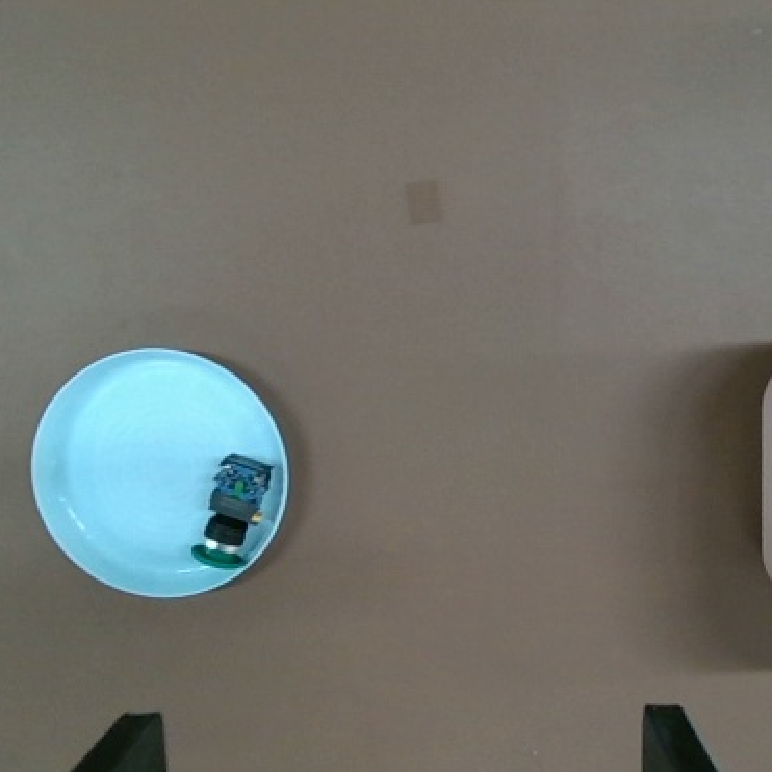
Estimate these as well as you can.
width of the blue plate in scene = 0.19 m
